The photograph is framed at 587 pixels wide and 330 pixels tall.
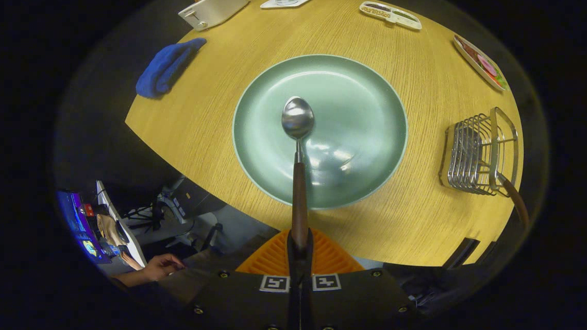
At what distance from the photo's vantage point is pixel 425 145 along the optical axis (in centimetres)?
17.4

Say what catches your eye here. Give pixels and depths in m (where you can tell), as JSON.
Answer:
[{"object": "lit screen", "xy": [77, 225]}, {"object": "round wooden table", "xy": [210, 127], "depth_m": 0.243}, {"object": "brown-handled utensil", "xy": [514, 199]}]

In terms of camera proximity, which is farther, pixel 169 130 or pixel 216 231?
pixel 216 231

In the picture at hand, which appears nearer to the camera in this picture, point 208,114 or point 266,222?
point 266,222

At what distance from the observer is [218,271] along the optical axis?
0.223 ft

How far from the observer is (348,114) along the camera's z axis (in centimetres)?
19.5

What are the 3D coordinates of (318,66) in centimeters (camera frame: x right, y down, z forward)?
(3.5, -15.9, 19.8)

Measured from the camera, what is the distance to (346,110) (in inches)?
7.71

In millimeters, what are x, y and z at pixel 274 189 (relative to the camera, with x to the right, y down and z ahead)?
(-22, 32, 194)

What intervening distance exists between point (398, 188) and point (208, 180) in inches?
10.56

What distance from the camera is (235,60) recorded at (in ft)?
0.805

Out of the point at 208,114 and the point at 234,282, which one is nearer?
the point at 234,282

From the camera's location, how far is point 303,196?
0.150m

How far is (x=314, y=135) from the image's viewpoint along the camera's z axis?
20.3cm

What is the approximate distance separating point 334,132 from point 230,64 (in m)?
0.247

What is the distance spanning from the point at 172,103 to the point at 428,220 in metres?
0.517

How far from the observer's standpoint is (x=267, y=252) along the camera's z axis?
0.102 meters

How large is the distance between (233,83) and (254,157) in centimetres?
15.9
